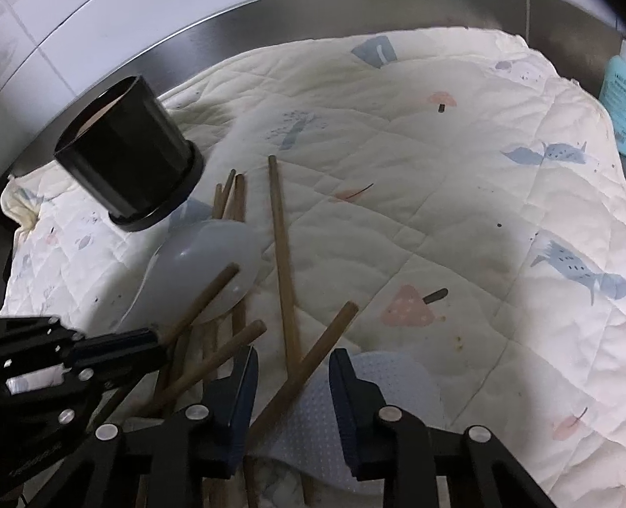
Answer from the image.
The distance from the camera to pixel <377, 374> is 126 mm.
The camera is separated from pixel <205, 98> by 307 mm.
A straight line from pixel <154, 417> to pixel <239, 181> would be 185 mm long.
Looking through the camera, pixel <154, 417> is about 145 mm away.
